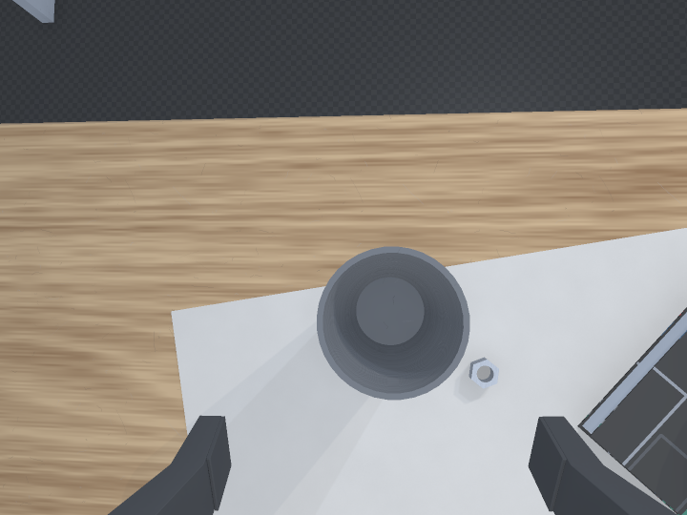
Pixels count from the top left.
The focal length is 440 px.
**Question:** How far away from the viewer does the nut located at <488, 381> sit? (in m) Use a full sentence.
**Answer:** The depth at the nut located at <488, 381> is 0.279 meters.

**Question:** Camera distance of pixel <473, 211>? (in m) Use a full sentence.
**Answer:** The camera's distance to pixel <473, 211> comes out to 0.292 meters.

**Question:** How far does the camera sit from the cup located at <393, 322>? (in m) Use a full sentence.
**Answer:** Along the camera's viewing axis, the cup located at <393, 322> is 0.288 meters out.

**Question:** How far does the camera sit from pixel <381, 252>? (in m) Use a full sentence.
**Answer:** The estimated depth of pixel <381, 252> from the camera is 0.210 meters.

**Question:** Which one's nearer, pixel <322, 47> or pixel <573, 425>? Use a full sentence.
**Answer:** Pixel <322, 47> and pixel <573, 425> differ in depth, and the closer of them is pixel <573, 425>.

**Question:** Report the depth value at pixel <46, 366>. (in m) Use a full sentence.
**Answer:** The distance between the lens and pixel <46, 366> is 0.314 meters.

